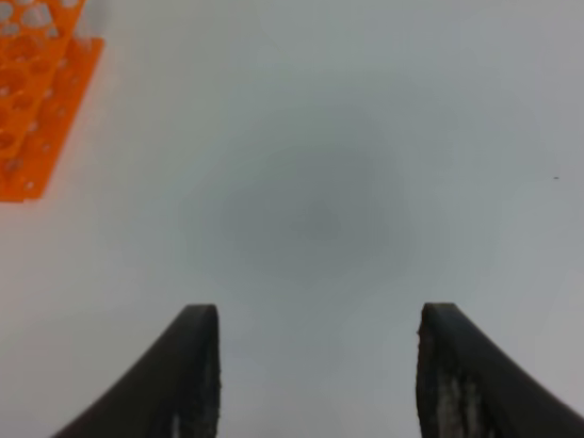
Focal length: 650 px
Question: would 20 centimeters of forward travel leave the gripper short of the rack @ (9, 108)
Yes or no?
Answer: yes

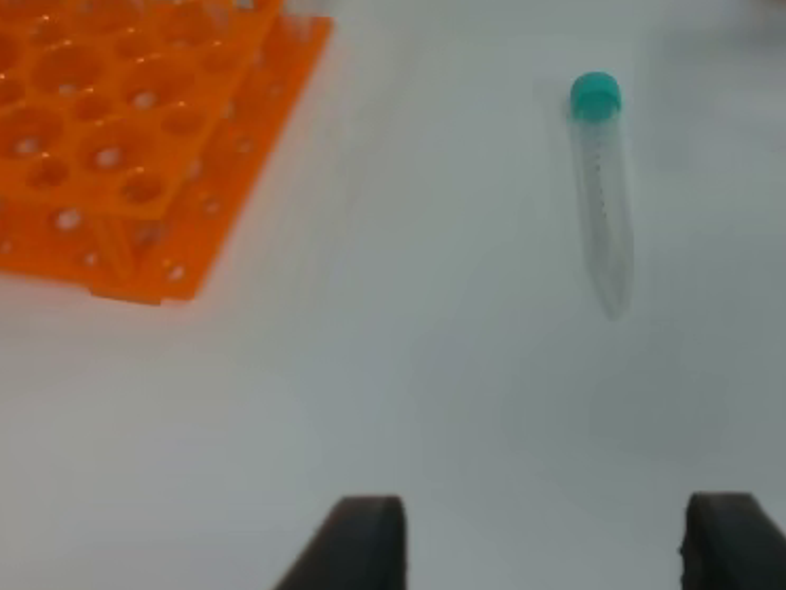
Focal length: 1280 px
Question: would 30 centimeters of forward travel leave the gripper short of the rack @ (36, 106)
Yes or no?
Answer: yes

